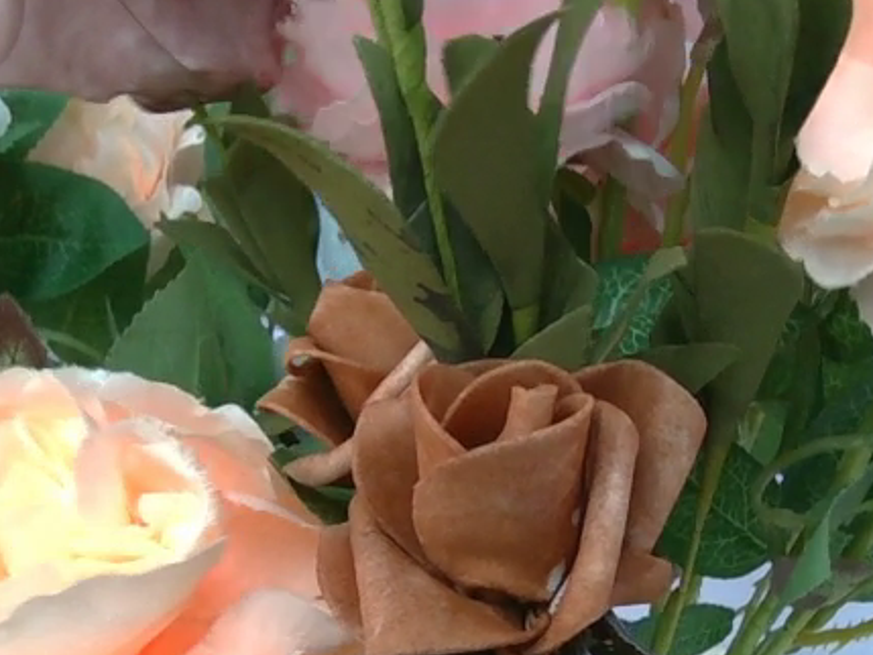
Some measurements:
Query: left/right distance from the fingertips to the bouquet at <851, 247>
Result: The side offset from the fingertips to the bouquet at <851, 247> works out to 40 mm to the right.
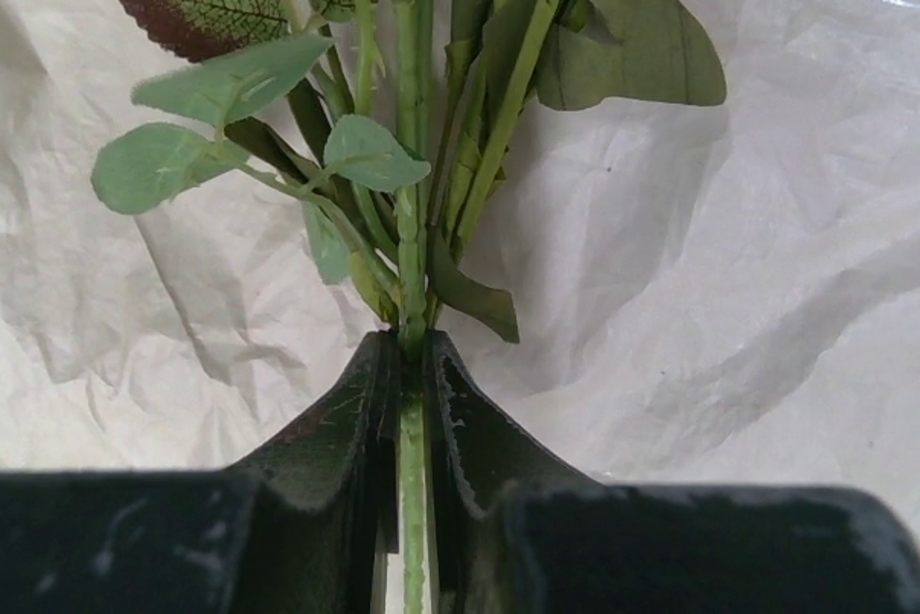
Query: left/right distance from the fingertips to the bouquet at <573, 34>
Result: The side offset from the fingertips to the bouquet at <573, 34> works out to 31 mm to the right.
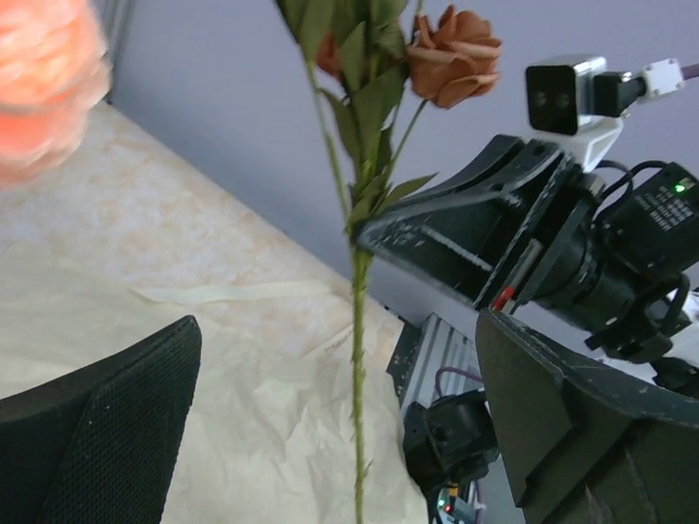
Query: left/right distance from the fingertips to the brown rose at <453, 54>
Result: The side offset from the fingertips to the brown rose at <453, 54> works out to 46 mm to the right.
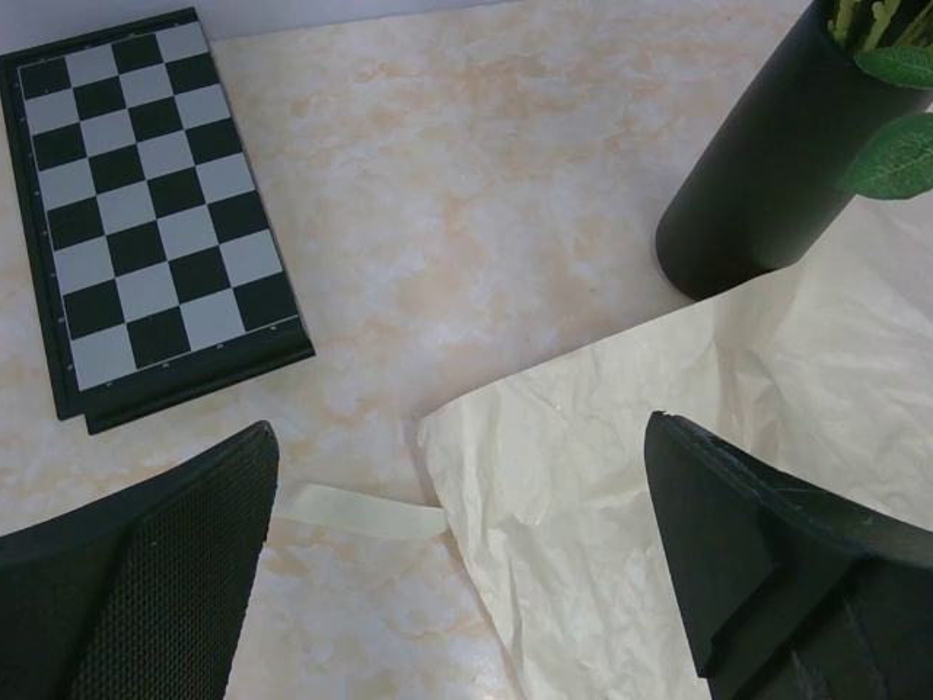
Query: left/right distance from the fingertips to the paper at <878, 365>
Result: The side offset from the fingertips to the paper at <878, 365> works out to 296 mm to the right.
